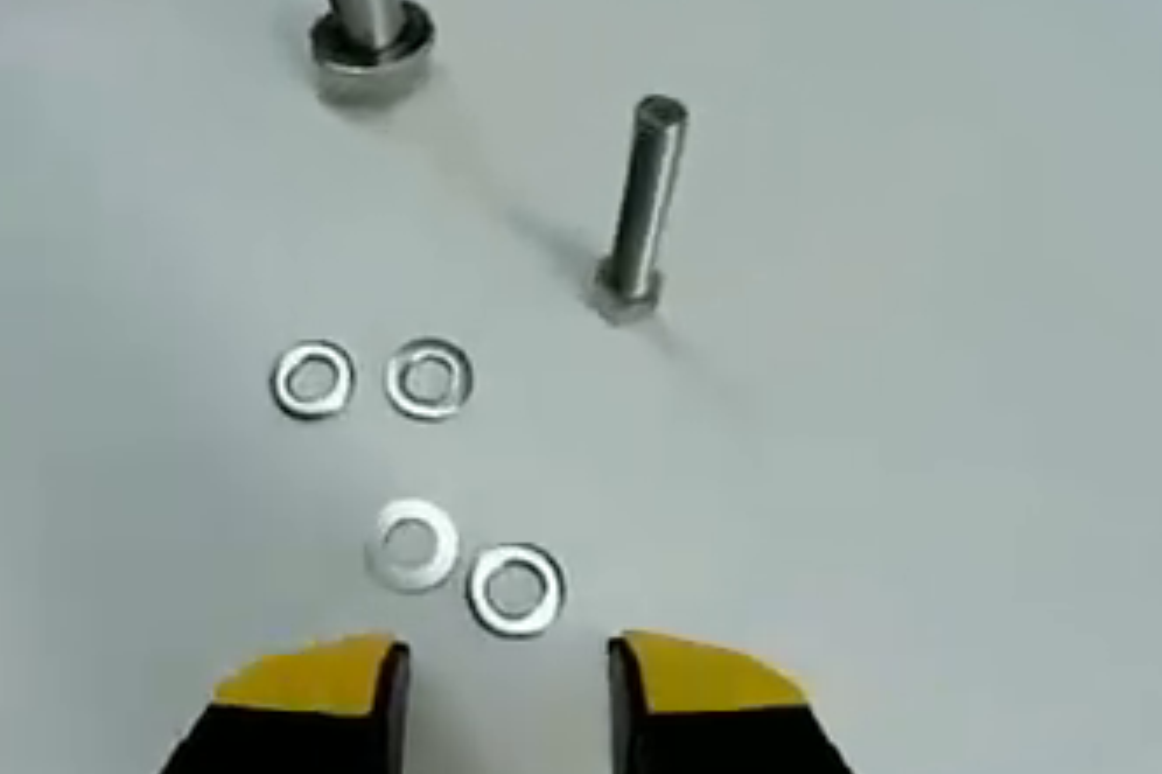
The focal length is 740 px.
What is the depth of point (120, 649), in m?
0.135
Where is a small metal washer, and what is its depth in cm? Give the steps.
Pixel: (495, 562)
Edge pixels: (467, 590), (565, 590)
Span in pixels = 565 − 467 = 98 px
Actual span ≈ 1.9 cm
Depth = focal length × actual span ÷ span in pixels = 740 × 1.9 ÷ 98 = 14.3 cm
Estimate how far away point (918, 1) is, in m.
0.235
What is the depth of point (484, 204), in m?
0.189
